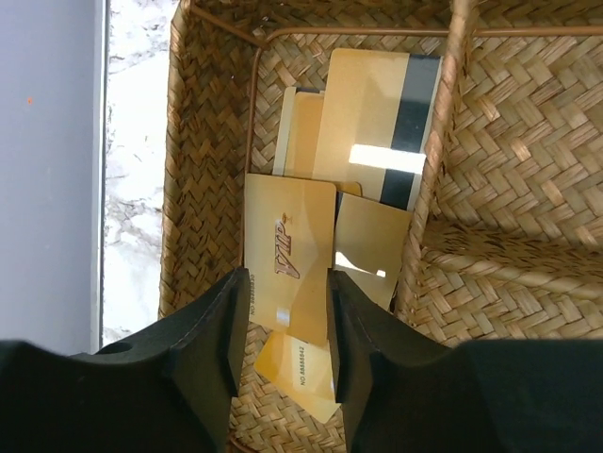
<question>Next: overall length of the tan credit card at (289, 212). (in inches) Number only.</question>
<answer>3.3</answer>
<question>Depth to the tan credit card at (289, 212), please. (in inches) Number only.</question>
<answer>7.4</answer>
